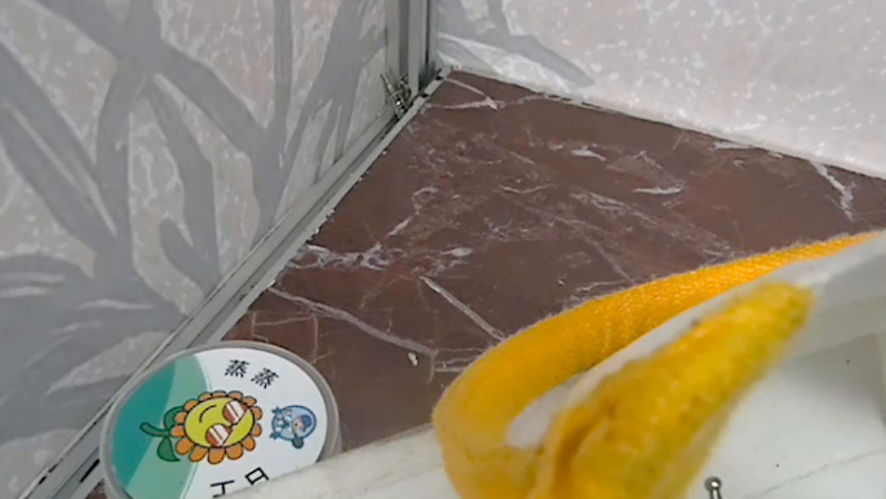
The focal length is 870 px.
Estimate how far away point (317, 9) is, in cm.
58.8
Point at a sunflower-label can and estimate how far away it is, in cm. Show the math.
Pixel: (225, 418)
Edges: (104, 455), (328, 387)
Size in pixels = sqrt((328 - 104)**2 + (455 - 387)**2) = 234 px
Real size ~ 7.9 cm
Depth = focal length * real size / size in pixels = 870 * 7.9 / 234 = 29.4 cm
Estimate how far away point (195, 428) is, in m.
0.30
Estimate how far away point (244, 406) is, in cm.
31.1
